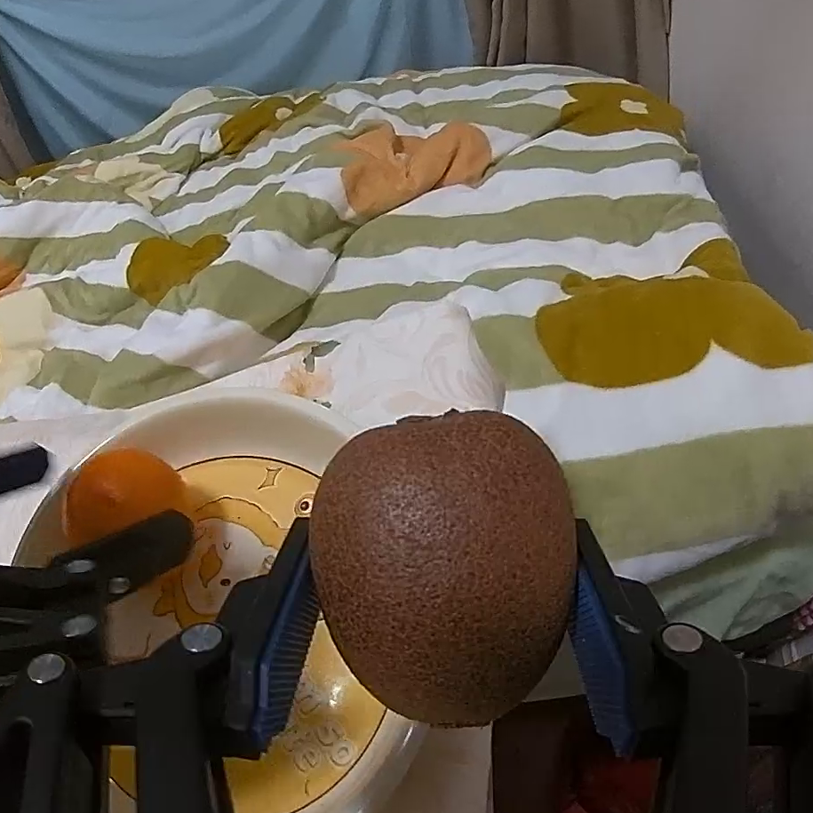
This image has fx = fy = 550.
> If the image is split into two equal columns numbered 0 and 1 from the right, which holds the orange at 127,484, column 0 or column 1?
column 1
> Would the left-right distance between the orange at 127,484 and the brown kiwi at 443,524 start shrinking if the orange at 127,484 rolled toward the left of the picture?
no
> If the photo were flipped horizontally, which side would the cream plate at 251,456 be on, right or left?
right
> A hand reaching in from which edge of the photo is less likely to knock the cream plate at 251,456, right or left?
right
